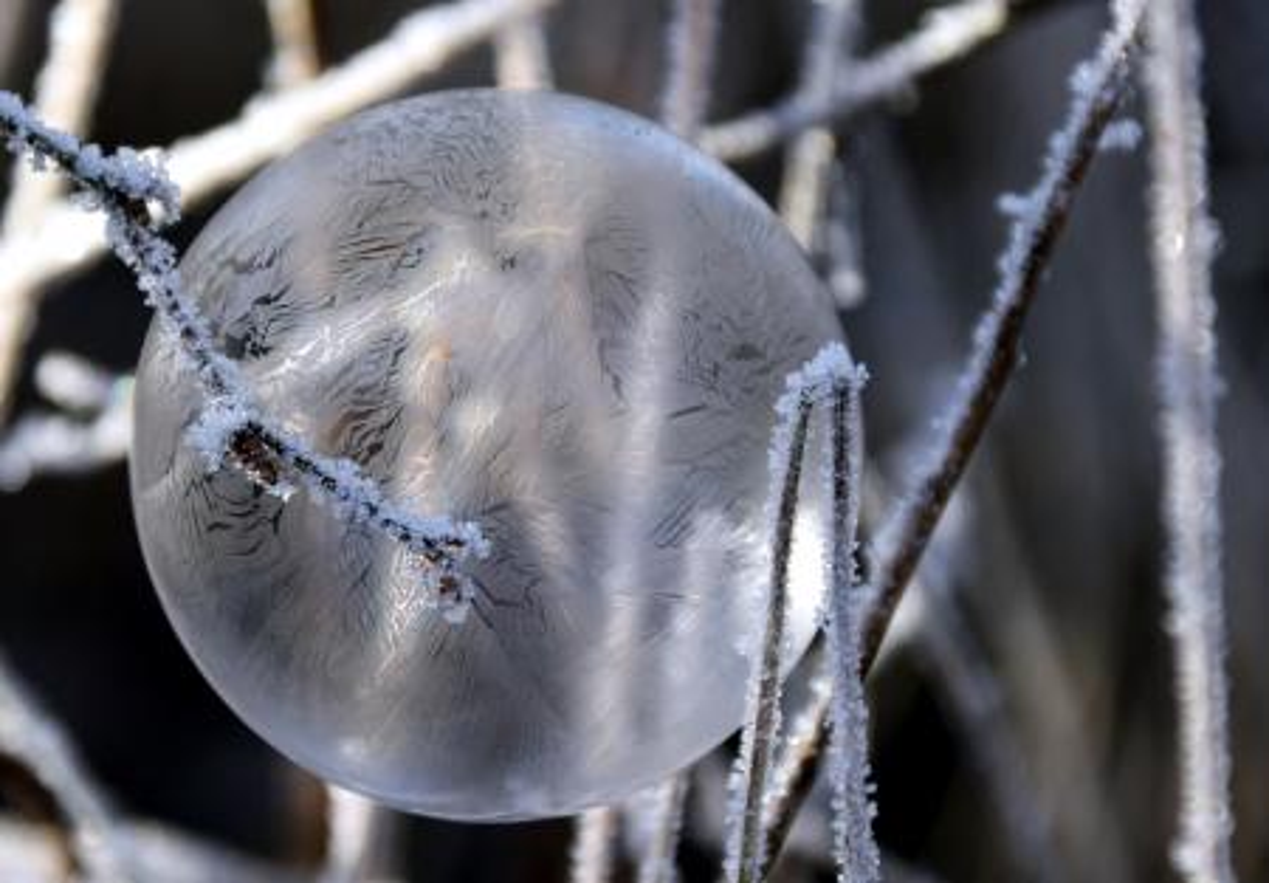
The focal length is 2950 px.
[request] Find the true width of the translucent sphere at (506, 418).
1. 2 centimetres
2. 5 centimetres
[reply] 2
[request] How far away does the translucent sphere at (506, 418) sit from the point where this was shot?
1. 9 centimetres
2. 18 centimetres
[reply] 2
